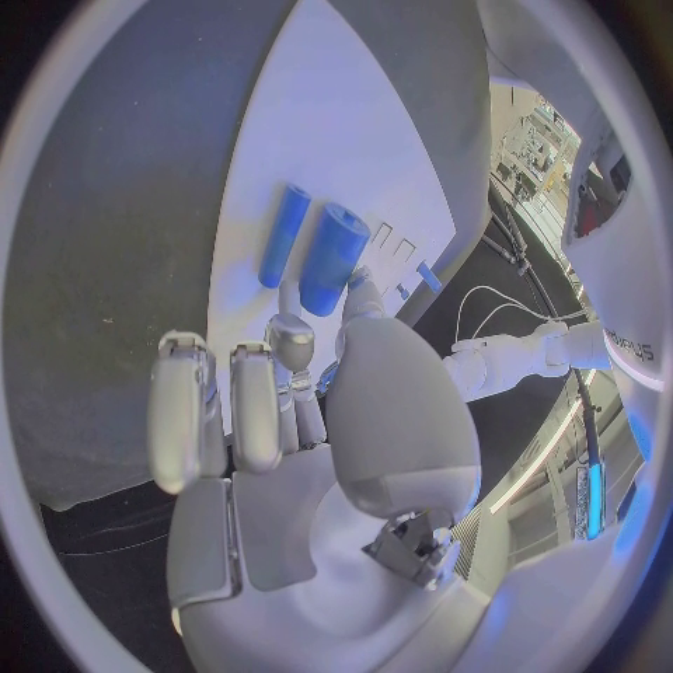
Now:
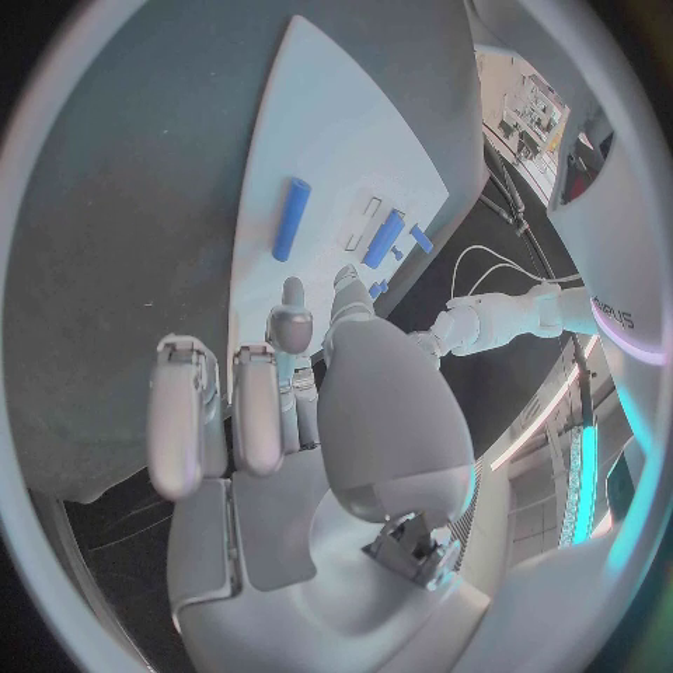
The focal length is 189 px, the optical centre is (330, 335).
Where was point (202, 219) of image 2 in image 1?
[175, 222]
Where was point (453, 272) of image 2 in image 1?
[457, 314]
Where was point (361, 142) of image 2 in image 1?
[371, 154]
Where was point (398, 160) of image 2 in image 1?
[411, 184]
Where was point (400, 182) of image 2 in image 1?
[411, 211]
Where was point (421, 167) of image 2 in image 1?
[433, 196]
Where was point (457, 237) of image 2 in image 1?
[461, 278]
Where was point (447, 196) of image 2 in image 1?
[455, 233]
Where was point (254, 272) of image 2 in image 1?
[239, 297]
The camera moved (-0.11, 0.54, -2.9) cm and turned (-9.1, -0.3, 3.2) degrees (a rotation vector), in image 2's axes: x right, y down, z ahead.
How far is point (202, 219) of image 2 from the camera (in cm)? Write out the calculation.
In image 1: (175, 222)
Lens distortion: too large to triangulate
Estimated depth ≈ 8.8 cm
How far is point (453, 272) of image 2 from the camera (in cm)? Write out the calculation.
In image 1: (457, 314)
Lens distortion: too large to triangulate
Estimated depth ≈ 70.9 cm
